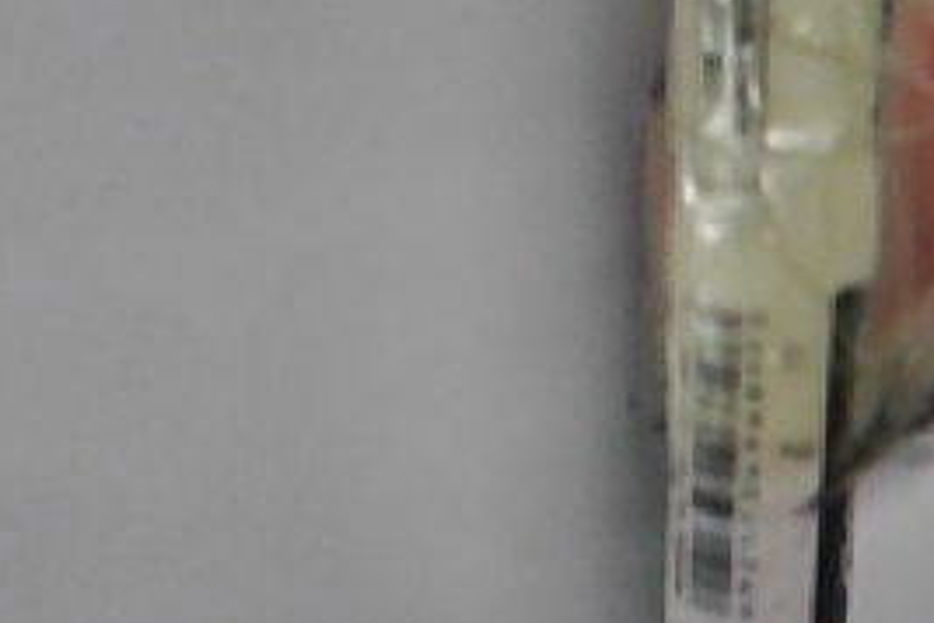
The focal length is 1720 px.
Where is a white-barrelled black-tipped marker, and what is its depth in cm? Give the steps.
Pixel: (757, 337)
Endpoints: (661, 291), (867, 303)
Span in pixels = √((867 - 661)² + (303 - 291)²) = 206 px
Real span ≈ 1.6 cm
Distance = focal length · real span / span in pixels = 1720 · 1.6 / 206 = 13.4 cm
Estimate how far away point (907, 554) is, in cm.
15.5
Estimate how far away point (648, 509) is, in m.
0.154
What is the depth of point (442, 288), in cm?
14.9
